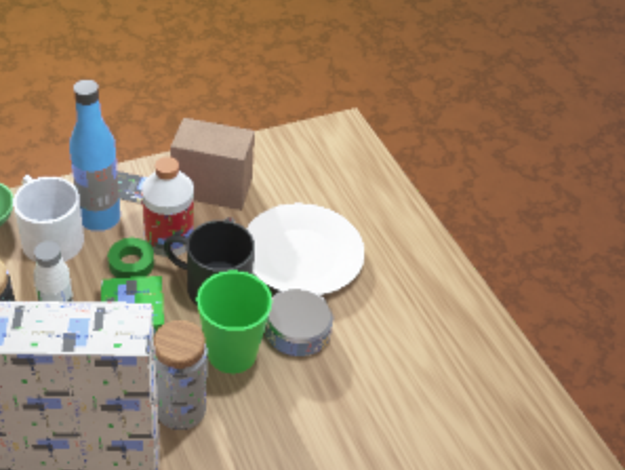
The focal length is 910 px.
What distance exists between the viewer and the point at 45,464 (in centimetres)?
93.6

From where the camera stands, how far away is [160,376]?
0.978m

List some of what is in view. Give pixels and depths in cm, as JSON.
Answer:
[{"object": "cup", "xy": [234, 310], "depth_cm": 112.4}, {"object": "box", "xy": [215, 161], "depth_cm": 123.8}, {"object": "mug", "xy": [45, 207], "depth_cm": 123.1}]

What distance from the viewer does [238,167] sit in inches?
48.77

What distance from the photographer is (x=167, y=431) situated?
1051 mm

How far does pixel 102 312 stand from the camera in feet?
2.730

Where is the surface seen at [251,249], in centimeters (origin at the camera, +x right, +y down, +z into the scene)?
(-7.9, 1.9, 116.1)

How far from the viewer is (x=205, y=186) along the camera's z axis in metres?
1.277

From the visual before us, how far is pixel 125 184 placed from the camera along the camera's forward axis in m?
1.313

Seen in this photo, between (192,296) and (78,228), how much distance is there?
18.1cm

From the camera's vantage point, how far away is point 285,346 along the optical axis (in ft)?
3.692

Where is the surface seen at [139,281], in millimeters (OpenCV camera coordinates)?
(-223, 60, 1161)
